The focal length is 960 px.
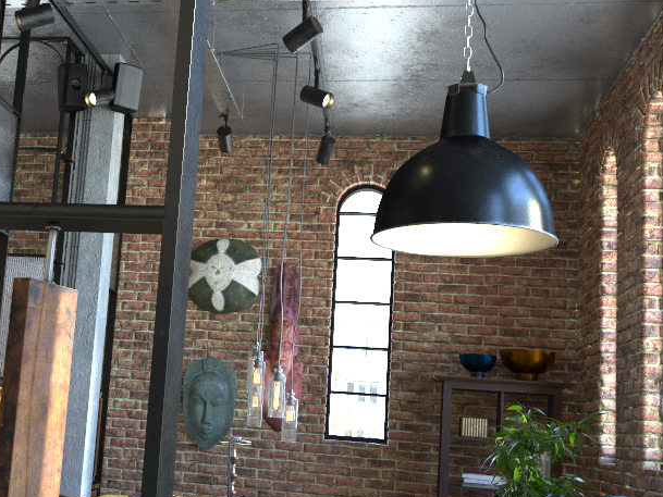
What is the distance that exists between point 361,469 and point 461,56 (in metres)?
2.73

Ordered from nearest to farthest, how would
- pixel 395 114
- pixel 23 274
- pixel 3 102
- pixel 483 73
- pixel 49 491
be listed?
1. pixel 49 491
2. pixel 3 102
3. pixel 23 274
4. pixel 483 73
5. pixel 395 114

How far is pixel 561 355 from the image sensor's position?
649 centimetres

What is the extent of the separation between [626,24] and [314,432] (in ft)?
10.3

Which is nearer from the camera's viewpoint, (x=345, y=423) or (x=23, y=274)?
(x=23, y=274)

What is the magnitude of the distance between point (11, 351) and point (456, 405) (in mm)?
6011

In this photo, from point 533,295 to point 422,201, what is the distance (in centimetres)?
399

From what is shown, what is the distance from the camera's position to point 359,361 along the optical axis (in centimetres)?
667

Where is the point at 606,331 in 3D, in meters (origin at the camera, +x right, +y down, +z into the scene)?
(1.54, 0.48, 5.84)

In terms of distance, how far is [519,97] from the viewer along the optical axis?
6020 mm

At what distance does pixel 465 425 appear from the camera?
612 cm

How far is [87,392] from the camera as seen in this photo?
16.6 ft

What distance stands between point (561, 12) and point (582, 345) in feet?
7.47

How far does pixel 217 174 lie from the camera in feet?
22.4

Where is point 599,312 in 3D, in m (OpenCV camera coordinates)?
(1.51, 0.37, 5.87)

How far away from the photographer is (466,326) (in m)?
6.56

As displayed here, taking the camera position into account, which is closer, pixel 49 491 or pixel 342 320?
pixel 49 491

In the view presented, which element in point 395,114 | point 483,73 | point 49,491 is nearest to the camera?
point 49,491

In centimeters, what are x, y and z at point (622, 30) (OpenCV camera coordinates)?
(139, -106, 505)

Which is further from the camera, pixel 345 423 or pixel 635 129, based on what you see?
pixel 345 423

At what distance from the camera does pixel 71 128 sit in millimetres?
5350

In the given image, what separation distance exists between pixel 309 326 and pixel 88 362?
75.3 inches

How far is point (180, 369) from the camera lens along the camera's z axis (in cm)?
66
